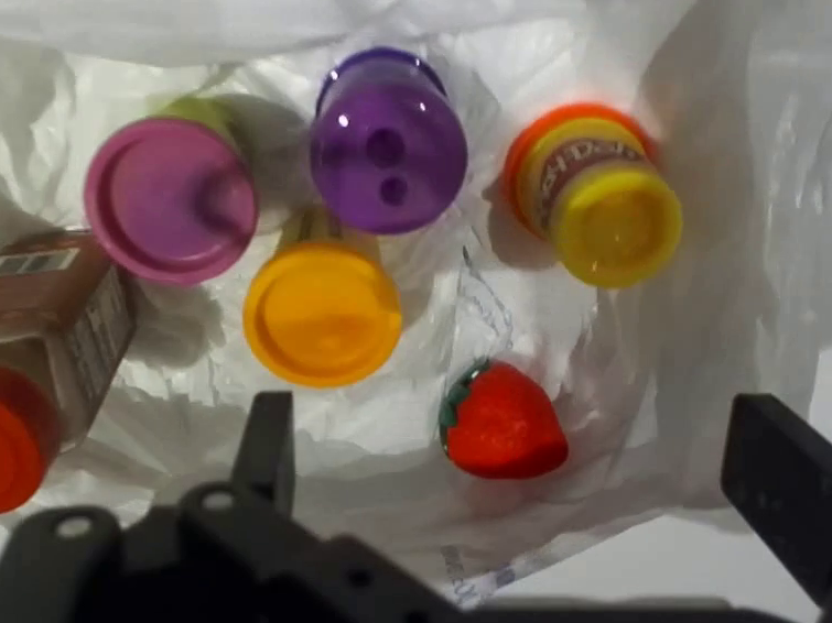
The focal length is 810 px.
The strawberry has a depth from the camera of 0.30 m.
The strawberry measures 0.04 m across.
